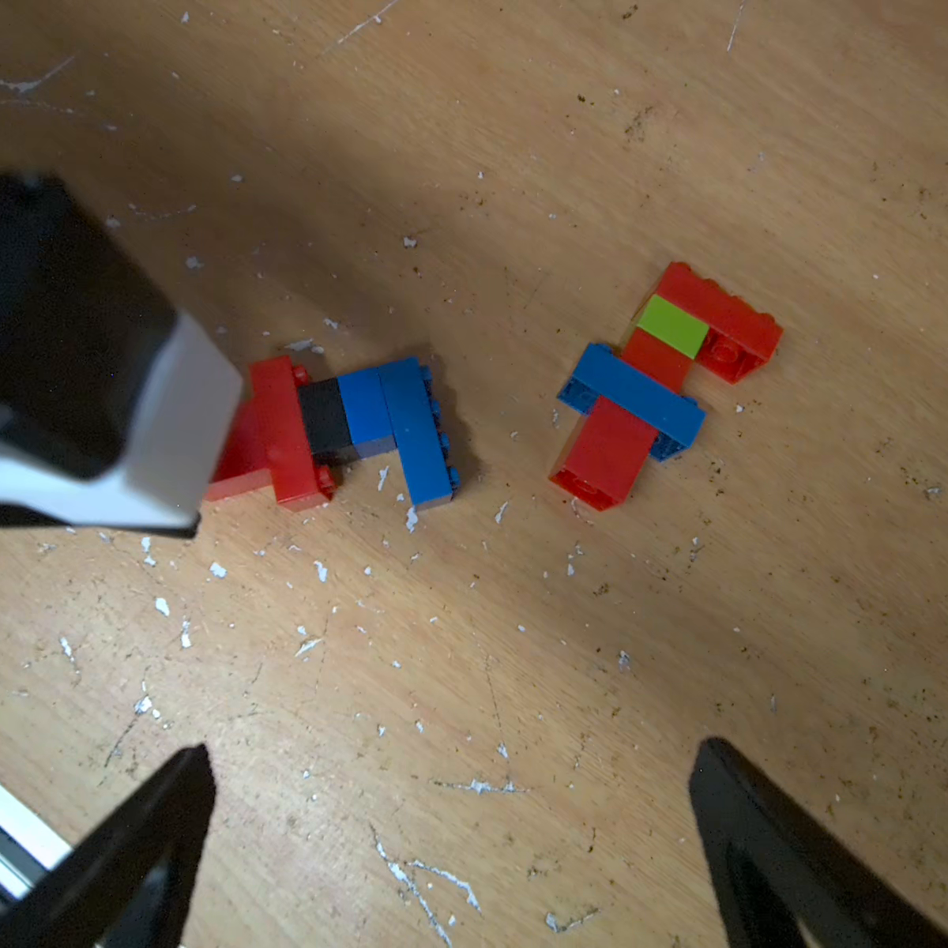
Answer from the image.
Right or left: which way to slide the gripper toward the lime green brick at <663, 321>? Right.
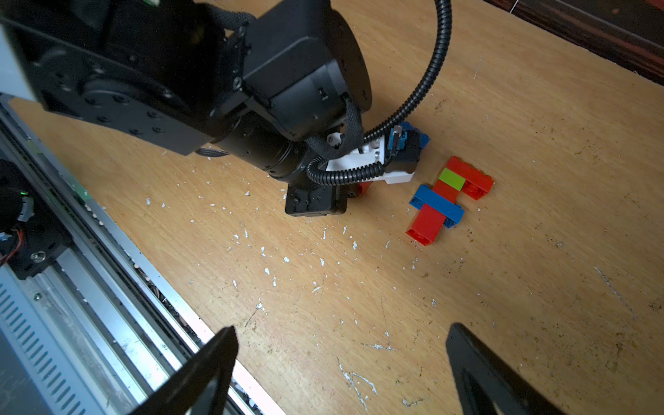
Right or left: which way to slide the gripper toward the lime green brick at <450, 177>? Right.
